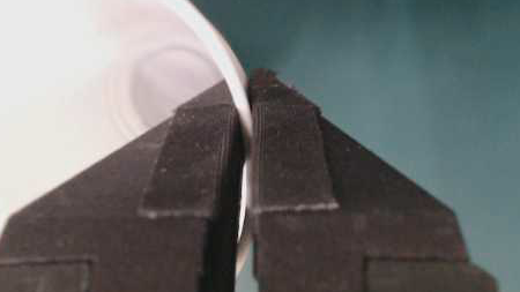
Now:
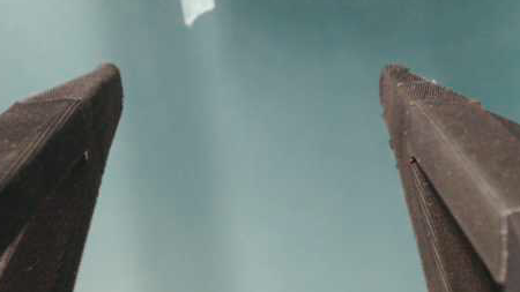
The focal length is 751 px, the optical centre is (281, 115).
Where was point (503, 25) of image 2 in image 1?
out of view
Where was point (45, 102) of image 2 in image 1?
on the gripper
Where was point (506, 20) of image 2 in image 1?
out of view
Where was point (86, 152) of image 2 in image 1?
on the gripper
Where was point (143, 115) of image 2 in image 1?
hidden
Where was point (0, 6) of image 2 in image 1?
out of view
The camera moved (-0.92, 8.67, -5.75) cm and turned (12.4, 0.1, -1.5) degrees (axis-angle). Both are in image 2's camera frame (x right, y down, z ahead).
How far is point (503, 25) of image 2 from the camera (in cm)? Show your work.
In image 1: out of view, so can't triangulate
Depth ~ 27.6 cm
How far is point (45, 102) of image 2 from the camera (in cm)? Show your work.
In image 1: it moves with the camera, so can't triangulate
Depth ~ 12.8 cm
